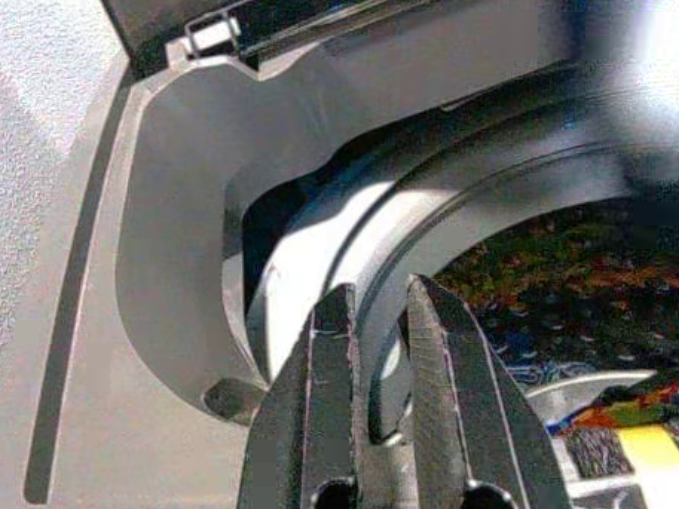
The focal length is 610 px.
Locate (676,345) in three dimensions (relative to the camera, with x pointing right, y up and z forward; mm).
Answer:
(357, -96, 665)

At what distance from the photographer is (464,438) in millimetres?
75

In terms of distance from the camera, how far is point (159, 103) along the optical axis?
31.7 centimetres

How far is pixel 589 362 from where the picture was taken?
2.330 ft

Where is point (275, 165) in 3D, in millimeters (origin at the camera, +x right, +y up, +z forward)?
(-40, 56, 374)

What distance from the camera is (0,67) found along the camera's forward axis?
49.7 centimetres

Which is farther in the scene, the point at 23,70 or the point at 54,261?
the point at 23,70

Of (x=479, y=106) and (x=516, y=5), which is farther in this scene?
(x=479, y=106)

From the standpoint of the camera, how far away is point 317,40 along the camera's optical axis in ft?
1.152

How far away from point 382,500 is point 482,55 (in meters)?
0.324

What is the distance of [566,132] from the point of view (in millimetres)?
464

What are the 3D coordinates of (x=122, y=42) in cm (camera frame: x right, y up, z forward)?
(-13.0, 12.8, 35.0)

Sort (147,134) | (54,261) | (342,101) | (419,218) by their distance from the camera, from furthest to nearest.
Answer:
(419,218), (342,101), (147,134), (54,261)

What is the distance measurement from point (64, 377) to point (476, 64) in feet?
0.985

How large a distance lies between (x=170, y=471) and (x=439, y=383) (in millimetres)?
94

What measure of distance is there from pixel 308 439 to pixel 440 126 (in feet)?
1.351

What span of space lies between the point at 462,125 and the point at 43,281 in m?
0.337

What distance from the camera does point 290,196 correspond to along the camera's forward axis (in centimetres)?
41.2

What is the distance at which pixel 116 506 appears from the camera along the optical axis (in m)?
0.146

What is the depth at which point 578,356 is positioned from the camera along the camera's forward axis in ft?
2.320

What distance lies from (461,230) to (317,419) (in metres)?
0.423

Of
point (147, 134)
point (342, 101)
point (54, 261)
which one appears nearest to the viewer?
point (54, 261)

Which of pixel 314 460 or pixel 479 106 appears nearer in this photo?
pixel 314 460
